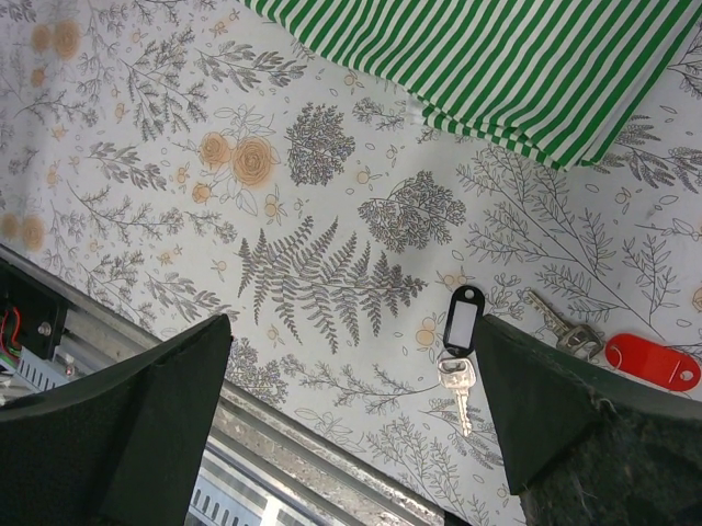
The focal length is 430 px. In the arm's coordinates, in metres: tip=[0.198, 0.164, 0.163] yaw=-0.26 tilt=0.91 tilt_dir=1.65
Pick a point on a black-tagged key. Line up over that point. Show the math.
Black-tagged key: at (462, 323)
Spot straight below the gripper: (446, 289)
Gap right in the picture ≈ 0.011 m
Gap up in the picture ≈ -0.023 m
Picture right, in the arm's axes = (cos(yaw), sin(yaw)) = (cos(-0.26), sin(-0.26)) = (0.966, -0.257)
Picture up, in the arm's axes = (-sin(yaw), cos(yaw)) = (0.257, 0.966)
Move = gap right × picture right + gap up × picture up = 0.011 × (0.966, -0.257) + (-0.023) × (0.257, 0.966) = (0.005, -0.025) m
Goal = tip + move = (0.198, 0.164) + (0.005, -0.025) = (0.203, 0.139) m
Length of the move = √(0.005² + (-0.025)²) = 0.025 m
Lined up before moving (within 0.02 m)? 0.025 ≥ 0.02, so no
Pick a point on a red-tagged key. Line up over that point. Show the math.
Red-tagged key: at (653, 362)
Spot straight below the gripper: (446, 289)
Gap right in the picture ≈ 0.120 m
Gap up in the picture ≈ -0.038 m
Picture right, in the arm's axes = (cos(yaw), sin(yaw)) = (cos(-0.26), sin(-0.26)) = (0.966, -0.257)
Picture up, in the arm's axes = (-sin(yaw), cos(yaw)) = (0.257, 0.966)
Move = gap right × picture right + gap up × picture up = 0.120 × (0.966, -0.257) + (-0.038) × (0.257, 0.966) = (0.106, -0.068) m
Goal = tip + move = (0.198, 0.164) + (0.106, -0.068) = (0.304, 0.096) m
Length of the move = √(0.106² + (-0.068)²) = 0.126 m
Lined up before moving (within 0.02 m)? 0.126 ≥ 0.02, so no
